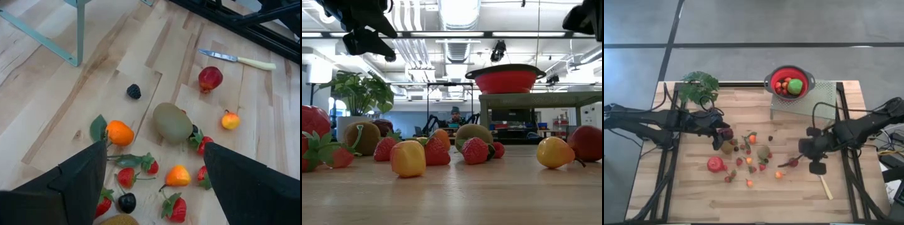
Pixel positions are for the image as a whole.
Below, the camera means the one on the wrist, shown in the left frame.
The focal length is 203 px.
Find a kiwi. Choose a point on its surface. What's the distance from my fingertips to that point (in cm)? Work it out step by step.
Where the fingertips would meet: pixel (156, 149), depth ≈ 11.0 cm
Kiwi: pixel (174, 122), depth ≈ 31.4 cm
Ahead = object depth − fingertip depth = 31.4 − 11.0 = 20.4 cm
Right of the fingertips ≈ 4.6 cm
Down from the fingertips ≈ -0.7 cm
Total distance = √(ahead² + right² + down²) = √(20.4² + 4.6² + (-0.7)²) = 20.9 cm
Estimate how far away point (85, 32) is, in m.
0.416
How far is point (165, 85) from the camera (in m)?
0.405
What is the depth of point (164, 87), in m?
0.401
